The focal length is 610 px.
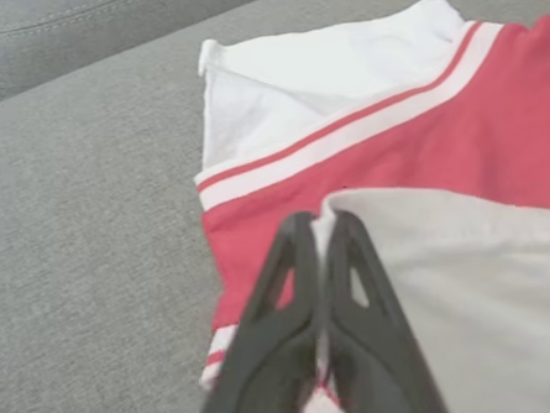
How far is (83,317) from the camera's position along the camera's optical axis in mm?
226

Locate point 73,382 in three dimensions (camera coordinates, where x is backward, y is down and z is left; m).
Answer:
(-0.210, 0.059, 0.067)

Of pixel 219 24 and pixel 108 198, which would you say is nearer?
pixel 108 198

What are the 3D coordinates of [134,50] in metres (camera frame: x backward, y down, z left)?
(-0.357, -0.092, 0.082)

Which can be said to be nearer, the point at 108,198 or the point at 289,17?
the point at 108,198

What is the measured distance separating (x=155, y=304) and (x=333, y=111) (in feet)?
0.338

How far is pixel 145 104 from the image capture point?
0.310m

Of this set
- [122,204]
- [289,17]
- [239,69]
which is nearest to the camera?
[122,204]

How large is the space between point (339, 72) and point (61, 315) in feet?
0.518

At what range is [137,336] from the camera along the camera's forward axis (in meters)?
0.217

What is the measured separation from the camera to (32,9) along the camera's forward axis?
1.524 feet

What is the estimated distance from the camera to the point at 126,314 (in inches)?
8.79

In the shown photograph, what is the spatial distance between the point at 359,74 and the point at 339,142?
0.053 meters

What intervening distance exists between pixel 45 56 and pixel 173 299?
1.029 feet

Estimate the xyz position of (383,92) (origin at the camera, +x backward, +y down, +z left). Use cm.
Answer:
(-25.8, -5.0, -4.7)

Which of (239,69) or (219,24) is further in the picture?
(219,24)

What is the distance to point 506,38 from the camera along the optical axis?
0.862 ft

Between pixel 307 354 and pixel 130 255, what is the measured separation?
0.172 meters

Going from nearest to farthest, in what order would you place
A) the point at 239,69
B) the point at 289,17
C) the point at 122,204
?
the point at 122,204, the point at 239,69, the point at 289,17

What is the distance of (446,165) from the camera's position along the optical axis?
23.2 cm

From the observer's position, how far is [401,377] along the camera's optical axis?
73 millimetres

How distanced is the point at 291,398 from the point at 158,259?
169mm

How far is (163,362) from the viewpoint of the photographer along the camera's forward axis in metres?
0.209
